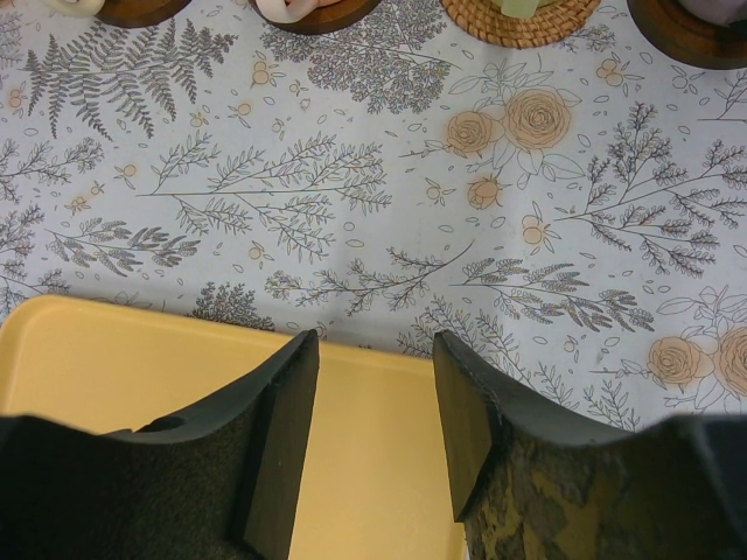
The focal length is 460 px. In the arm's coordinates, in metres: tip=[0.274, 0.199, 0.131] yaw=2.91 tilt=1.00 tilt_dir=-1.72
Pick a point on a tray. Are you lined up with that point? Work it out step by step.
Tray: pixel (99, 368)
Where the gripper would land if it went straight down: (406, 341)
Gap right in the picture ≈ -0.195 m
Gap up in the picture ≈ -0.016 m
Picture right, in the arm's axes = (cos(yaw), sin(yaw)) = (cos(2.91), sin(2.91)) = (-0.973, 0.230)
Picture up, in the arm's axes = (-sin(yaw), cos(yaw)) = (-0.230, -0.973)
Move = gap right · picture right + gap up · picture up = -0.195 · (-0.973, 0.230) + (-0.016) · (-0.230, -0.973) = (0.193, -0.029) m
Goal = tip + move = (0.274, 0.199) + (0.193, -0.029) = (0.467, 0.170) m
Length of the move = √(0.193² + (-0.029)²) = 0.195 m
Lined up (within 0.02 m)? 0.195 ≥ 0.02, so no
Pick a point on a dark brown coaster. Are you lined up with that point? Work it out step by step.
Dark brown coaster: pixel (698, 43)
Where the gripper would land if it went straight down: (406, 341)
Gap right in the picture ≈ 0.170 m
Gap up in the picture ≈ 0.168 m
Picture right, in the arm's axes = (cos(yaw), sin(yaw)) = (cos(2.91), sin(2.91)) = (-0.973, 0.230)
Picture up, in the arm's axes = (-sin(yaw), cos(yaw)) = (-0.230, -0.973)
Move = gap right · picture right + gap up · picture up = 0.170 · (-0.973, 0.230) + 0.168 · (-0.230, -0.973) = (-0.204, -0.124) m
Goal = tip + move = (0.274, 0.199) + (-0.204, -0.124) = (0.070, 0.075) m
Length of the move = √((-0.204)² + (-0.124)²) = 0.239 m
Lined up (within 0.02 m)? 0.239 ≥ 0.02, so no
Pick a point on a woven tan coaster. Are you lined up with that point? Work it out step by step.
Woven tan coaster: pixel (481, 18)
Where the gripper would land if it went straight down: (406, 341)
Gap right in the picture ≈ 0.050 m
Gap up in the picture ≈ 0.198 m
Picture right, in the arm's axes = (cos(yaw), sin(yaw)) = (cos(2.91), sin(2.91)) = (-0.973, 0.230)
Picture up, in the arm's axes = (-sin(yaw), cos(yaw)) = (-0.230, -0.973)
Move = gap right · picture right + gap up · picture up = 0.050 · (-0.973, 0.230) + 0.198 · (-0.230, -0.973) = (-0.094, -0.181) m
Goal = tip + move = (0.274, 0.199) + (-0.094, -0.181) = (0.180, 0.018) m
Length of the move = √((-0.094)² + (-0.181)²) = 0.204 m
Lined up (within 0.02 m)? 0.204 ≥ 0.02, so no
